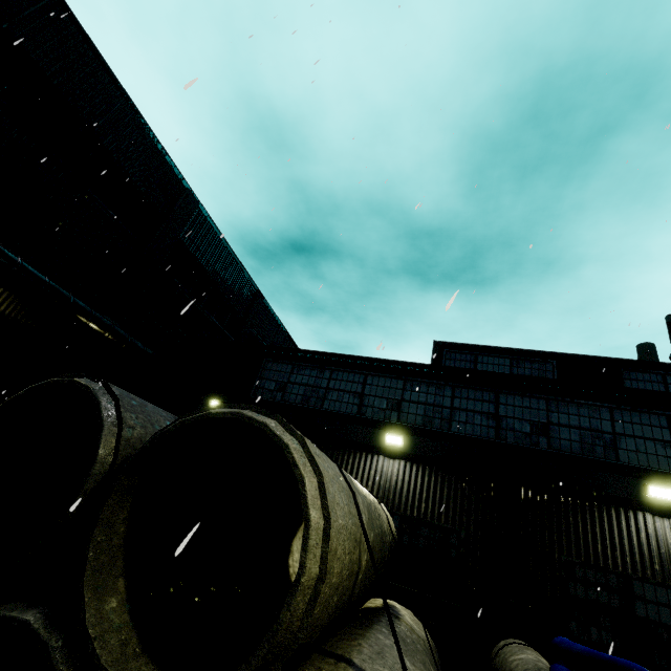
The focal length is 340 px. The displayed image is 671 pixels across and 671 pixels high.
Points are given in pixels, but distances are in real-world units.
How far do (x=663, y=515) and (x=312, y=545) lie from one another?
9245 millimetres

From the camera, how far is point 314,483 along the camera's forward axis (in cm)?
254

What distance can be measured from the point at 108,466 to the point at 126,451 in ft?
0.60

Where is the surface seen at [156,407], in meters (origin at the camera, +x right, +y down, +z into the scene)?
(-2.27, 0.91, 4.27)

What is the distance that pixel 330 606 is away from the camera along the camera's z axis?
2551mm

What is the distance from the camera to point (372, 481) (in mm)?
9094

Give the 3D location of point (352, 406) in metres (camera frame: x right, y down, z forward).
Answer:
(0.54, 2.21, 10.50)

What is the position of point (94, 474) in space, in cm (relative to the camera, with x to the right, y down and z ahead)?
(-214, 124, 298)

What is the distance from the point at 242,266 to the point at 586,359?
59.7 ft

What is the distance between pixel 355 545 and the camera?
315 cm

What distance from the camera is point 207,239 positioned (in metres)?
18.2

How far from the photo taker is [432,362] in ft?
45.0

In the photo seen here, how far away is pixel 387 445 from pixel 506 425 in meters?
3.30

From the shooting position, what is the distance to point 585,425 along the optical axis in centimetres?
872

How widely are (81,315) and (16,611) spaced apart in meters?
10.8

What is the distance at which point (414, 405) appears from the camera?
1005 cm

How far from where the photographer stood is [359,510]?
344 centimetres

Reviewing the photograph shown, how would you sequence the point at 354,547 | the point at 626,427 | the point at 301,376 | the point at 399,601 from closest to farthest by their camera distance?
the point at 354,547
the point at 399,601
the point at 626,427
the point at 301,376

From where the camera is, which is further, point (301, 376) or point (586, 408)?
point (301, 376)

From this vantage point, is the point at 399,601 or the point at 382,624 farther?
the point at 399,601

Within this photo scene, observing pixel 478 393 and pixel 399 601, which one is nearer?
pixel 399 601

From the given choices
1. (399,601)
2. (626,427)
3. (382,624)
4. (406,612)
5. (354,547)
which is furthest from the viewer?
(626,427)

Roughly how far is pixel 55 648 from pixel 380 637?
132 inches
